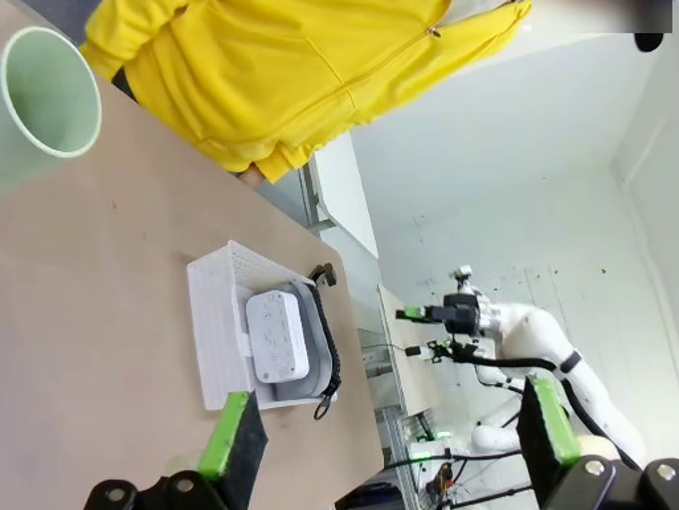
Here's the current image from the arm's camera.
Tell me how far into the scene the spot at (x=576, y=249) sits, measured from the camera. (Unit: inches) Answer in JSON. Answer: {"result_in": 138.1}
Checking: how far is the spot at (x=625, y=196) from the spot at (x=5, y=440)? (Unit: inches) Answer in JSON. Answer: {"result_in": 164.3}
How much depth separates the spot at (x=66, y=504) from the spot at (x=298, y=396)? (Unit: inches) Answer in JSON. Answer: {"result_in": 15.4}
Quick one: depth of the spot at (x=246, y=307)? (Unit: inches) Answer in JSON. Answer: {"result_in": 28.2}
